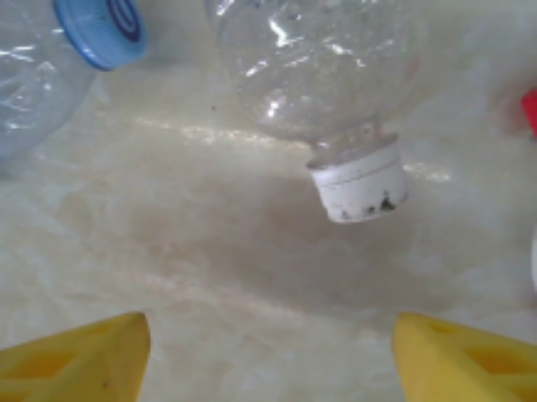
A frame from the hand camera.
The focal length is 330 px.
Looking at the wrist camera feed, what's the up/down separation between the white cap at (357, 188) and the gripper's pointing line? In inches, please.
Up 1.2 inches.

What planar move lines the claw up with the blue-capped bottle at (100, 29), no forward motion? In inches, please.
Left 2.3 inches, then up 3.1 inches.

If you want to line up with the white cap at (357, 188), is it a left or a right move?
Right.

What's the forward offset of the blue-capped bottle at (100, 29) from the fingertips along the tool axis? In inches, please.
2.3 inches.

